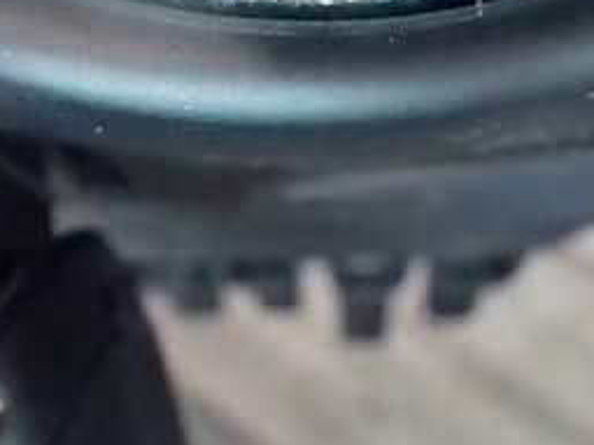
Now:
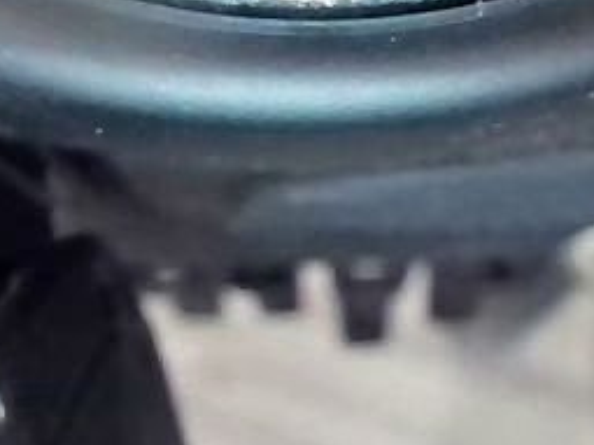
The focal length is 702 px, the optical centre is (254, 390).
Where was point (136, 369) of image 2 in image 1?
on the gripper
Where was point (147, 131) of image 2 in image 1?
on the gripper
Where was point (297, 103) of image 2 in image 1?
moved
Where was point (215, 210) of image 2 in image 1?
on the gripper
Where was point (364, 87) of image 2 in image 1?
moved
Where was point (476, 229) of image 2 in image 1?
on the gripper
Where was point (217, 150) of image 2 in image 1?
on the gripper
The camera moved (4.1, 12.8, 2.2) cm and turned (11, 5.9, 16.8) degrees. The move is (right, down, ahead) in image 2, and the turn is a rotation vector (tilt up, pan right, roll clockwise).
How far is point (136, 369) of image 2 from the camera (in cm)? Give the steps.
Match in image 1: it moves with the camera, so can't triangulate
Depth by eye ≈ 6.9 cm
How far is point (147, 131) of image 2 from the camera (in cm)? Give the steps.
Match in image 1: it moves with the camera, so can't triangulate
Depth by eye ≈ 5.5 cm
